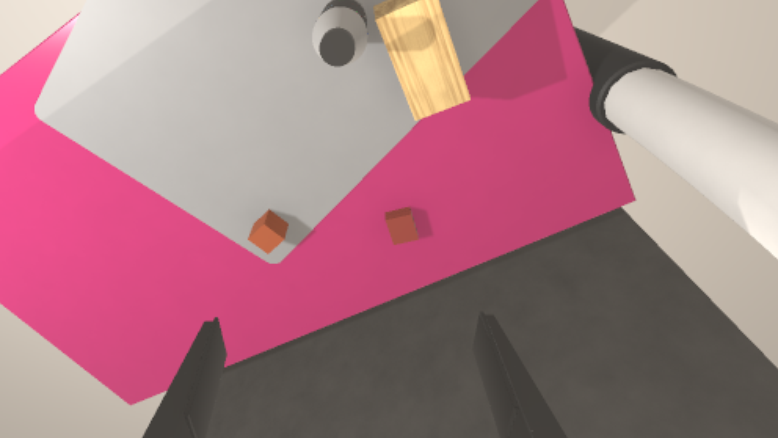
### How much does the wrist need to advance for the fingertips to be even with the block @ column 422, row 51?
Close to 317 millimeters.

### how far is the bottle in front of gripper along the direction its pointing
268 millimeters along the approach axis.

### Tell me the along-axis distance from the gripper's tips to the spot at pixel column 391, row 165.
404 millimeters more.

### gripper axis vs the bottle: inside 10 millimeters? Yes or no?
No.

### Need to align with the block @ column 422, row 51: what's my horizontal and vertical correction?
Move 77 millimeters right and 1 millimeter up.

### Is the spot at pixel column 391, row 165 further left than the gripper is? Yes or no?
No.

